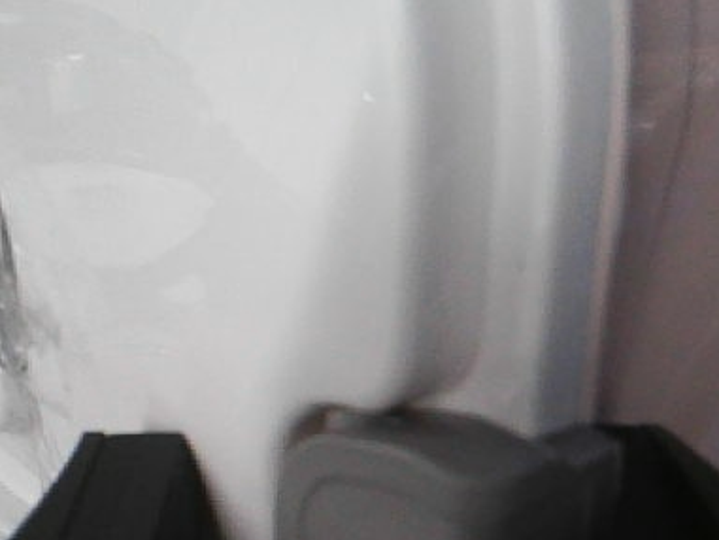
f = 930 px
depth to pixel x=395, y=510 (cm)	8.2
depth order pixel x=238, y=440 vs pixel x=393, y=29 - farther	pixel x=238, y=440
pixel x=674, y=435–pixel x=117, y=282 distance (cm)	6.9
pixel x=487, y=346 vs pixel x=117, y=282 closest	pixel x=487, y=346
